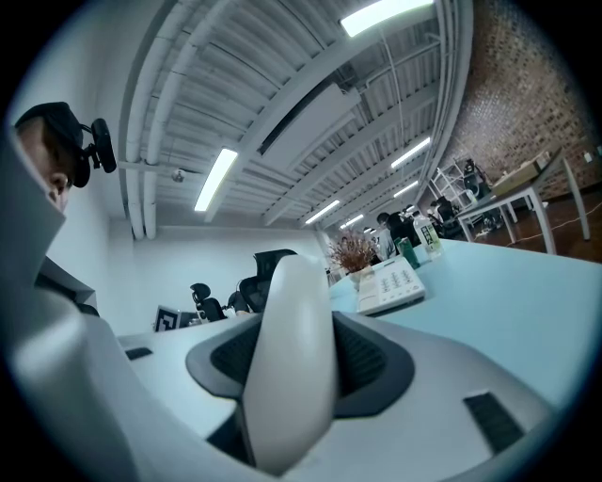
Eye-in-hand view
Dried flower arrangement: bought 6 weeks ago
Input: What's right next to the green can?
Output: A clear bottle with a label
Input: Can you tell how far the spot at pixel (212,122) is from the camera, in metres? Roughly is fine. Tell me briefly.
Output: About 1.5 metres from the camera.
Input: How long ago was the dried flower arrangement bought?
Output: 6 weeks ago
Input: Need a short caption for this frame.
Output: Wrist-cam view over a pale tabletop
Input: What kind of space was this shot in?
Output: Open office or workshop
